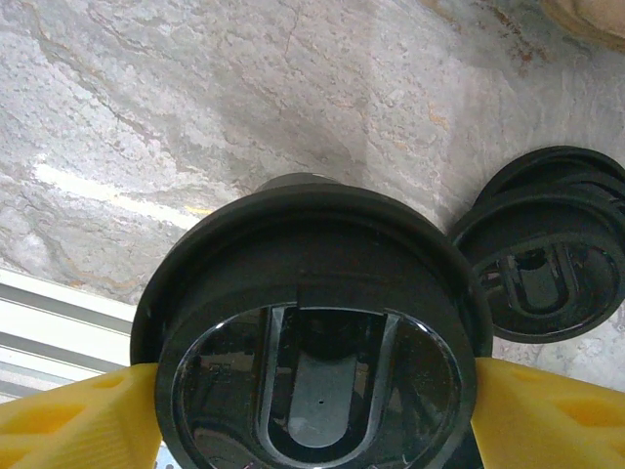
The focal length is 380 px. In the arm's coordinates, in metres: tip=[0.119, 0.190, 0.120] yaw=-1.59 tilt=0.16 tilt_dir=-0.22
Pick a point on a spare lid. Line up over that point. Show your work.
Spare lid: at (547, 269)
Where the gripper would land: (318, 379)
Error right in the image: about 0.107 m
Error up in the image: about -0.005 m (as if seen from straight overhead; perspective puts the point's pixel above the landing spot)
Image right, in the arm's axes = (cos(yaw), sin(yaw)) = (cos(-1.59), sin(-1.59)) = (-0.019, -1.000)
Image up, in the arm's axes = (-sin(yaw), cos(yaw)) = (1.000, -0.019)
Move = error right * image right + error up * image up = 0.107 * (-0.019, -1.000) + (-0.005) * (1.000, -0.019) = (-0.007, -0.107) m
Target = tip + move = (0.119, 0.190) + (-0.007, -0.107) = (0.112, 0.083) m
Distance to move = sqrt((-0.007)^2 + (-0.107)^2) = 0.107 m
Lined up already (within 0.02 m)? 0.107 >= 0.02, so no
